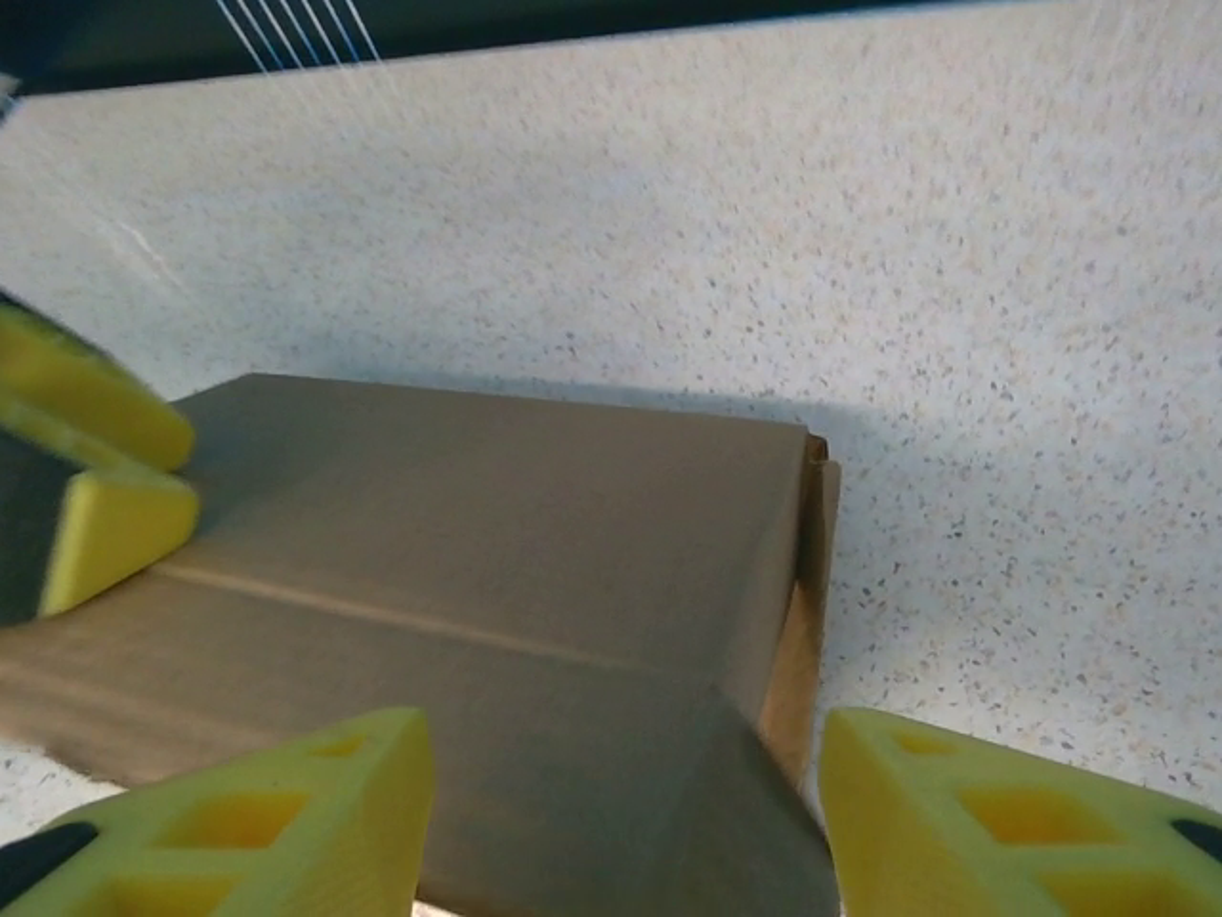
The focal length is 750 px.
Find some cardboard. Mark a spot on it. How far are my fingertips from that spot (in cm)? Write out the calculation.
Where the fingertips would meet: at (624, 744), depth ≈ 9.3 cm
Cardboard: at (592, 583), depth ≈ 17.1 cm
Ahead = object depth − fingertip depth = 17.1 − 9.3 = 7.8 cm
Right of the fingertips ≈ -0.6 cm
Down from the fingertips ≈ -0.8 cm
Distance = √(ahead² + right² + down²) = √(7.8² + (-0.6)² + (-0.8)²) = 7.9 cm
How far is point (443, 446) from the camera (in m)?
0.254
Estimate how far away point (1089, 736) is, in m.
0.252
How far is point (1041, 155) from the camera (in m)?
0.375
